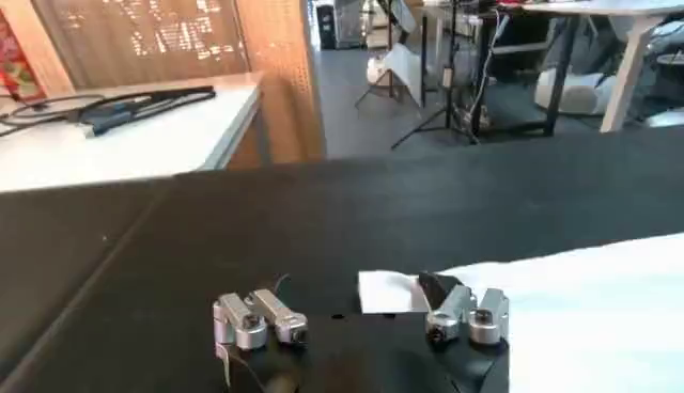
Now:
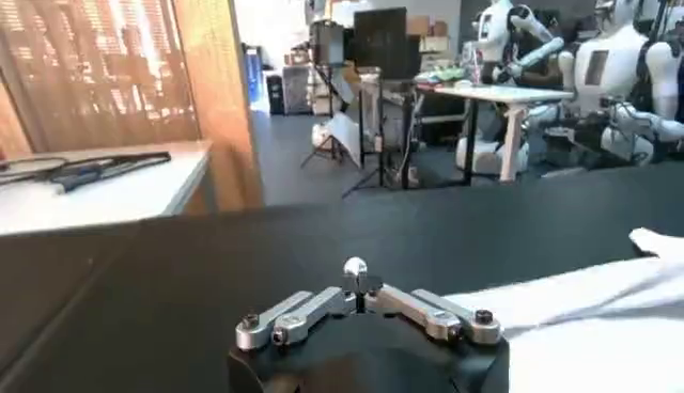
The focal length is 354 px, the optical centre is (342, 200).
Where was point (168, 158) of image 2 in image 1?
[212, 94]
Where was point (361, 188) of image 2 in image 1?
[424, 130]
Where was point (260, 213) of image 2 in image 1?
[333, 166]
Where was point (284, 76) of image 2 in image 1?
[336, 5]
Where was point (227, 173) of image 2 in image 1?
[281, 112]
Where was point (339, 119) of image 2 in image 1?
[398, 50]
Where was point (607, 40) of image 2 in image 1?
out of view
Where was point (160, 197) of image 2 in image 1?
[202, 142]
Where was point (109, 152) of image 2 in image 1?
[150, 87]
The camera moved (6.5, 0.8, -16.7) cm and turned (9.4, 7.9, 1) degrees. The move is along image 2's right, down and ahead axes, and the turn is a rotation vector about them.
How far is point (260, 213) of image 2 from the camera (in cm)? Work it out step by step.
In image 1: (333, 166)
Lens distortion: small
Corrected for the turn = (333, 166) rotated by (-9.4, -7.9, -1) degrees = (284, 225)
Shift in x = 284 - 260 = 24 px
Pixels from centre = 284 - 342 = -58 px
Depth = (focal length * move right - pixels from centre * move ahead) / shift = (354 * 6.5 - (-58) * (-16.7)) / 24 = (2301 - 968.6) / 24 = 1332.4 / 24 = 55.5 cm
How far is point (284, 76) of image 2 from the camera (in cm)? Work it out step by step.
In image 1: (336, 5)
Lens distortion: small
Corrected for the turn = (336, 5) rotated by (-9.4, -7.9, -1) degrees = (286, 74)
Shift in x = 286 - 284 = 2 px, too small to triangulate
Depth ≈ 598.7 cm
